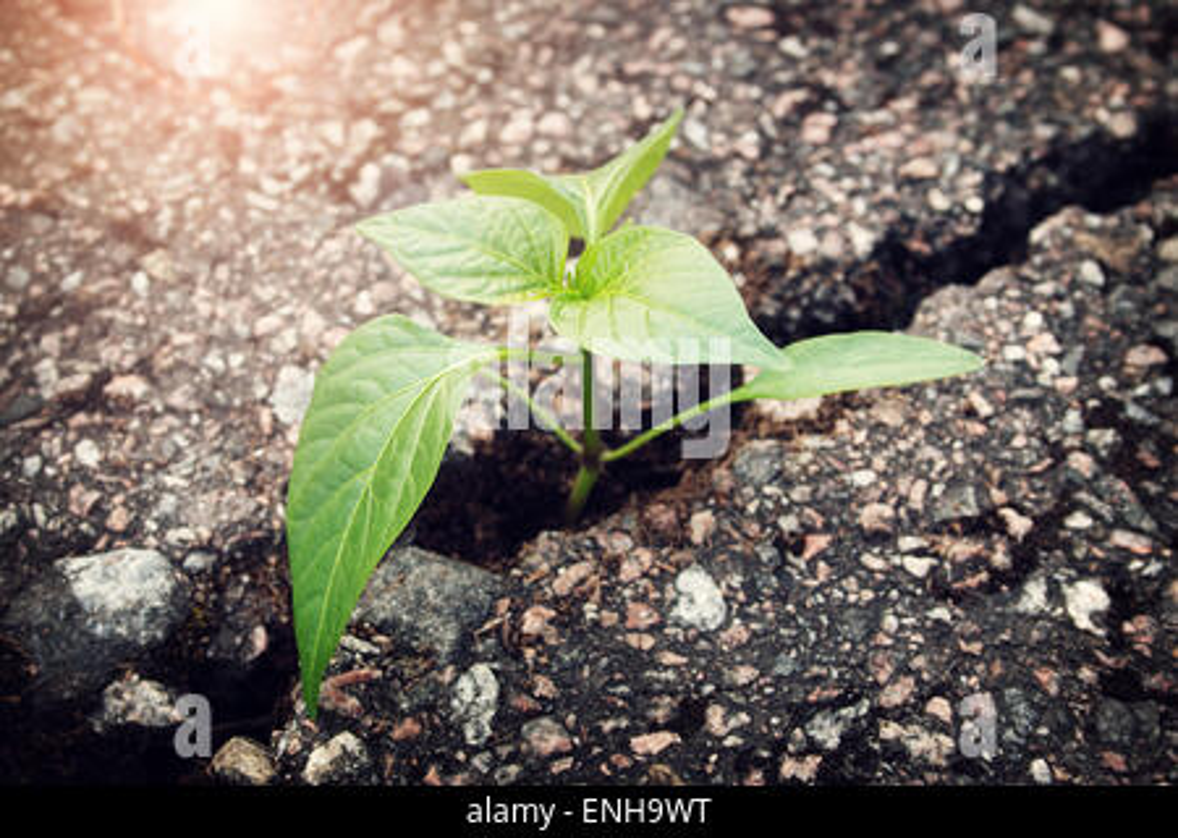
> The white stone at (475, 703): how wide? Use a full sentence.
The real width of the white stone at (475, 703) is roughly 0.7 cm.
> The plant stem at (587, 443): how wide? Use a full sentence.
The real width of the plant stem at (587, 443) is roughly 0.4 cm.
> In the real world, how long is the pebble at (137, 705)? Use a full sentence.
Tip to tip, the pebble at (137, 705) measures about 1.3 cm.
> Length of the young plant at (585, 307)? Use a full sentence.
The overall length of the young plant at (585, 307) works out to 9.4 cm.
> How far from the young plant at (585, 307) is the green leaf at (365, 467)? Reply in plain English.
Straight-line distance, the green leaf at (365, 467) to the young plant at (585, 307): 3.7 cm.
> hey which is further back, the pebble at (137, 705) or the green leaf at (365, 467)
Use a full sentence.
Out of the pebble at (137, 705) and the green leaf at (365, 467), the one further from the camera is the pebble.
